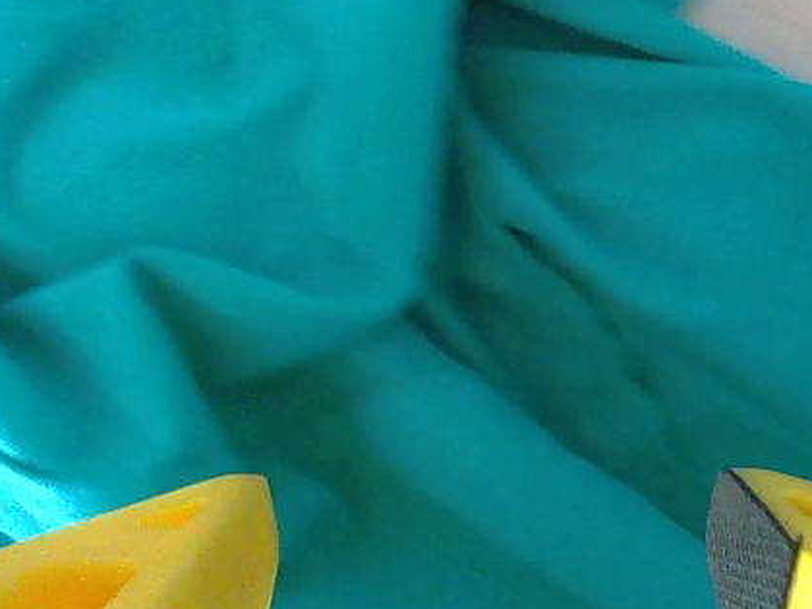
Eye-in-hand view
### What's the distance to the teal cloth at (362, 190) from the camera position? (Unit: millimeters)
134 millimeters

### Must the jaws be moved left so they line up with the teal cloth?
yep

